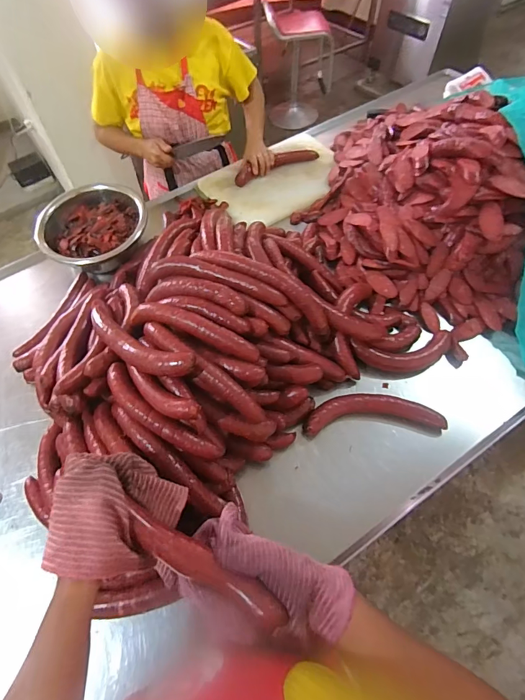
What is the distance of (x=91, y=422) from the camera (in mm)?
716

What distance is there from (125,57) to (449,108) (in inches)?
34.96

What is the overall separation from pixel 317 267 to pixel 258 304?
0.260 metres

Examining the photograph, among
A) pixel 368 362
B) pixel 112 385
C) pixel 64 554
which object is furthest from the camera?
pixel 368 362

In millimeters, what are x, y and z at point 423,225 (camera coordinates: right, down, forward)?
(380, -300, 953)

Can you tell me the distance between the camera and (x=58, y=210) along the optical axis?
102.9 centimetres

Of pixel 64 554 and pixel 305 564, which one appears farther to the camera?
pixel 305 564

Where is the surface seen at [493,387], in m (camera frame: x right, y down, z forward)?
(0.895, 0.147, 1.583)

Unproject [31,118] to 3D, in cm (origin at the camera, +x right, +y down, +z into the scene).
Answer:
(-112.8, -112.7, 178.5)

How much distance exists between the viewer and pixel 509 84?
124.9 cm

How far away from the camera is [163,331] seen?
0.696 m

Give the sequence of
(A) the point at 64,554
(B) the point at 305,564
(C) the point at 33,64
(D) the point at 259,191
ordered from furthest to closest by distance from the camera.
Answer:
1. (C) the point at 33,64
2. (D) the point at 259,191
3. (B) the point at 305,564
4. (A) the point at 64,554

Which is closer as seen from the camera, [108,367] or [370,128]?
[108,367]

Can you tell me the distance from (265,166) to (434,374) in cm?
116.5

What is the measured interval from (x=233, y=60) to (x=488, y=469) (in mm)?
1740

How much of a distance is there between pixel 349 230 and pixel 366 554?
1124 mm

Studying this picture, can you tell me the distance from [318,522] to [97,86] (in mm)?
1315

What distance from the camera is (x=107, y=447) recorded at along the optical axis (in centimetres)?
65.2

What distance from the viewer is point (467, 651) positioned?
1.243 m

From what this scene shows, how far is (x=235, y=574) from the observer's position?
47.3 cm

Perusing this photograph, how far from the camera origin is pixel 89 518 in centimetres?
45.8

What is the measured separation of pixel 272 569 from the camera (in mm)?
469

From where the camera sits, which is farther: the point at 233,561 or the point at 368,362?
the point at 368,362
